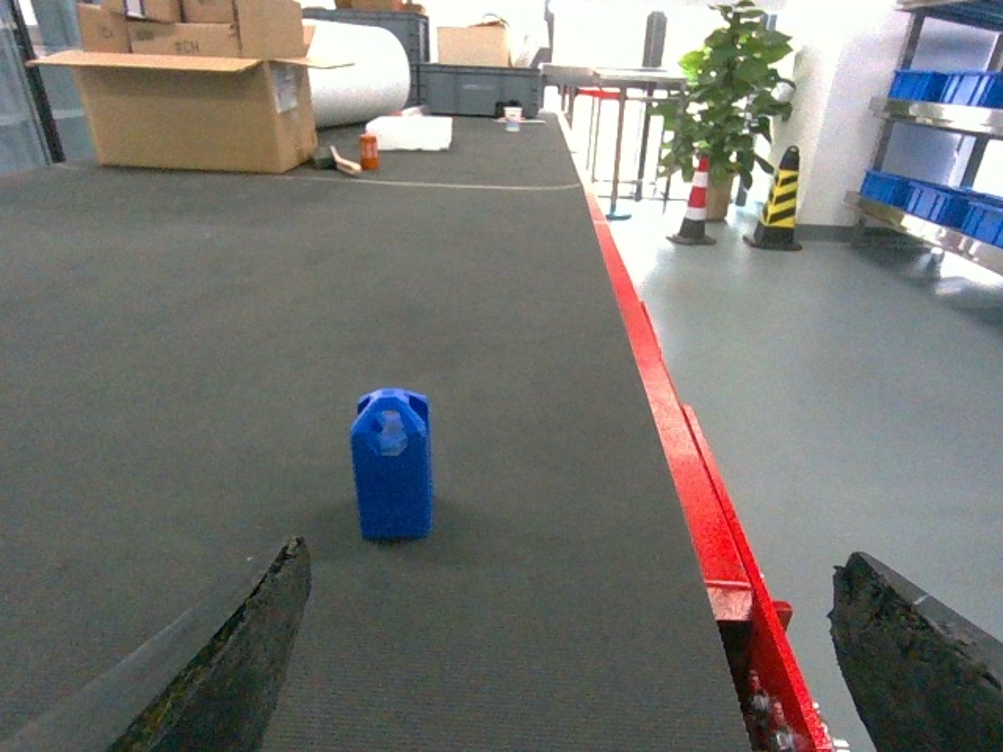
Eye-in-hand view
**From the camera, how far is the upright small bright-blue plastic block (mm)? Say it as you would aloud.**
Three hundred seventy-two millimetres

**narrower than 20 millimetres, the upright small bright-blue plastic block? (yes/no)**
No

